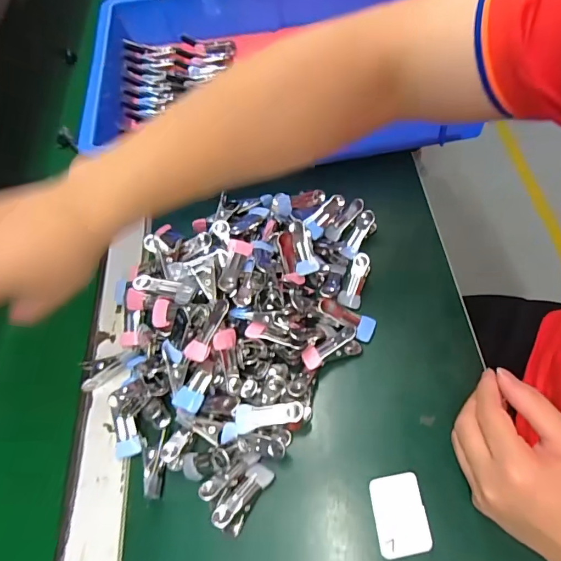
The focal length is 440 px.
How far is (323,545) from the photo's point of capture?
1.033 feet

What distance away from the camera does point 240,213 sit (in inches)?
18.57

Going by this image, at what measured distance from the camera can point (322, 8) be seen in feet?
1.968

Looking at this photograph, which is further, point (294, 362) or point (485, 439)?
point (294, 362)

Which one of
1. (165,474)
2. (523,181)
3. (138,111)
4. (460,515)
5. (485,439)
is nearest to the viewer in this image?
(485,439)

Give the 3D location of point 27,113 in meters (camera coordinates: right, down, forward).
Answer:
(-0.386, -0.265, 0.779)

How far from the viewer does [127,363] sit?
0.400 metres

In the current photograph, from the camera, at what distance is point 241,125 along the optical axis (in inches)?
11.99

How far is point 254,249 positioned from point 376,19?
220 millimetres

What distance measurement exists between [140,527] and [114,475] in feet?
0.160

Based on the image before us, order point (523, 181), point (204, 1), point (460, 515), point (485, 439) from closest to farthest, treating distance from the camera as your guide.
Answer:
point (485, 439) → point (460, 515) → point (204, 1) → point (523, 181)

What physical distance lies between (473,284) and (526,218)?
0.546ft

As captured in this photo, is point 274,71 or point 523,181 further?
point 523,181

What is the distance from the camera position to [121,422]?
37.8cm

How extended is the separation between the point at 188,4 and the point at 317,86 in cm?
42.0

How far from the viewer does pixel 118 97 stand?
0.549 metres

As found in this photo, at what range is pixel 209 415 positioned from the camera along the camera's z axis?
36.1cm

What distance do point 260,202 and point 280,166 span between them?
0.136 meters

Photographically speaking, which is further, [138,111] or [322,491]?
[138,111]

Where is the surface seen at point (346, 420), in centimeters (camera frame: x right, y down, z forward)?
(5.8, 11.4, 35.4)

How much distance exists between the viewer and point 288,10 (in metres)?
0.602

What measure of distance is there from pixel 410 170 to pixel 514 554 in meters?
0.348

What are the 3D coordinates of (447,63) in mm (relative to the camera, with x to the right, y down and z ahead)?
(111, -143, 273)
